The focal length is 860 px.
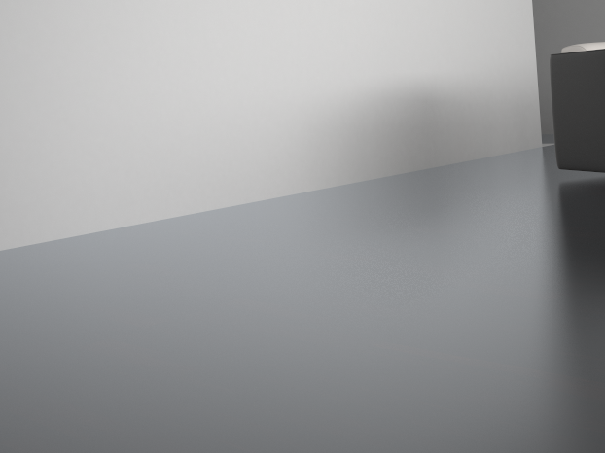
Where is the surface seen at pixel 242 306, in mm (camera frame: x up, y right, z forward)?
(-204, -156, 2264)

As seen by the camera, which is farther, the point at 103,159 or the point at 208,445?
the point at 103,159

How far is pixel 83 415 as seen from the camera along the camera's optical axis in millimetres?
1554

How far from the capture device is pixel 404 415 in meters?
1.47

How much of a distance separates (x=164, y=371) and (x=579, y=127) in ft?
10.6

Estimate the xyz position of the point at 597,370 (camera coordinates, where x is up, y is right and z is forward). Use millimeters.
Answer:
(-255, 532, 1633)

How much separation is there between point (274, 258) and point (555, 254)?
89 centimetres

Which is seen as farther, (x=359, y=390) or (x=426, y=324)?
(x=426, y=324)

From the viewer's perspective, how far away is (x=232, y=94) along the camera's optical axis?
4305mm

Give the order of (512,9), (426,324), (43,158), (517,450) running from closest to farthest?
1. (517,450)
2. (426,324)
3. (43,158)
4. (512,9)

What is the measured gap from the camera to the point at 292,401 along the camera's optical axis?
5.13ft

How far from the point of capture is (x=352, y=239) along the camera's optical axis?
3.16m

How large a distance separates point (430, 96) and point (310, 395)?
4278 millimetres

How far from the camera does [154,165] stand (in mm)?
3962

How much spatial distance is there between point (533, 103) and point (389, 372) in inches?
213

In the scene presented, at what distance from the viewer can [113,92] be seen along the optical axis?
3.76 m

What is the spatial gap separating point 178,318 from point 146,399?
0.57 metres

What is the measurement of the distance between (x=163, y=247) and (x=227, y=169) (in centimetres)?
113

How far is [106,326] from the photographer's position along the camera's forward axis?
2.15 m

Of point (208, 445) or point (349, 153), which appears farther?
point (349, 153)

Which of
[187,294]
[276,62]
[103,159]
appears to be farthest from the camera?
[276,62]

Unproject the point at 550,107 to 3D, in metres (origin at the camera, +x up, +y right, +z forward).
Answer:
(1.13, 2.35, 8.19)

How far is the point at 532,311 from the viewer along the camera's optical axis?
206 centimetres
